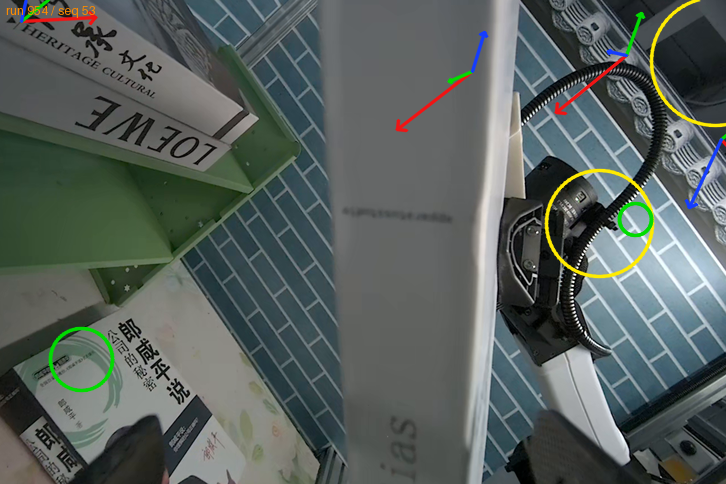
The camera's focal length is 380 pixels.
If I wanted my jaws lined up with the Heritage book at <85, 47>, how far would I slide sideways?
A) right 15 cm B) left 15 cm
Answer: B)
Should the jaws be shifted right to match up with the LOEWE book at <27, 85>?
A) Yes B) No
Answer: B)
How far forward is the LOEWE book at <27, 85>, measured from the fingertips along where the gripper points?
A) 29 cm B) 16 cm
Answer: B)
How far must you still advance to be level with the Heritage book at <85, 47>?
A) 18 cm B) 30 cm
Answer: A)
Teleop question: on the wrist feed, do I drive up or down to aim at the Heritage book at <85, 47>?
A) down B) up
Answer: B)
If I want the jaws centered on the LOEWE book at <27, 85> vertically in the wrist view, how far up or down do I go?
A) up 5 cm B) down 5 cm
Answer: A)
